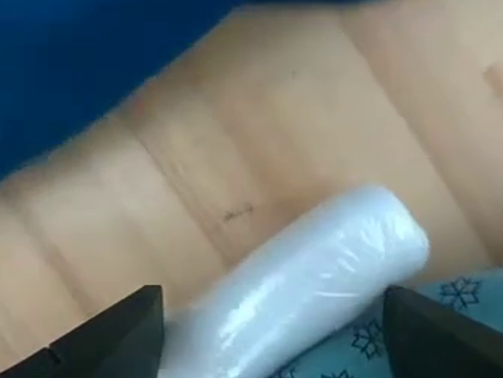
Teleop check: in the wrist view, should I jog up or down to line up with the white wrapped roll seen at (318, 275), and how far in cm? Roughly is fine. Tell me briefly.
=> Approximately 1 cm up.
